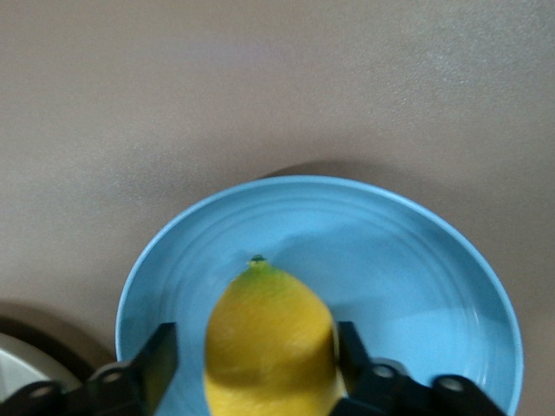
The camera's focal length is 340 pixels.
1. Compute the lateral displacement of the lemon from the center of the fingertips. Measure in centimeters.
right by 0.7 centimetres
